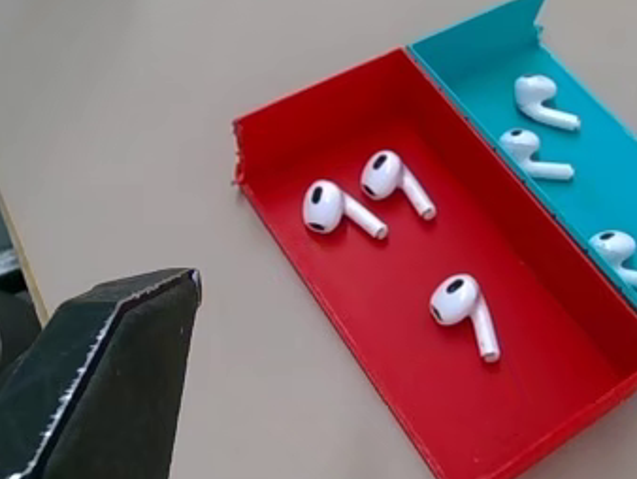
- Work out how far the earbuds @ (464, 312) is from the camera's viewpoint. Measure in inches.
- Its depth is about 9.7 inches.
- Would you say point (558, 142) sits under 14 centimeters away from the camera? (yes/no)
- No.
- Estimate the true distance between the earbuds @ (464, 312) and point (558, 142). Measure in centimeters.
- About 9.4 centimeters.
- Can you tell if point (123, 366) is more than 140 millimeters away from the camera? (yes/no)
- No.
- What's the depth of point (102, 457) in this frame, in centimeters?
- It's roughly 6.8 centimeters from the lens.
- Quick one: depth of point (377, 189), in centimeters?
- Point (377, 189) sits about 27.6 centimeters away.
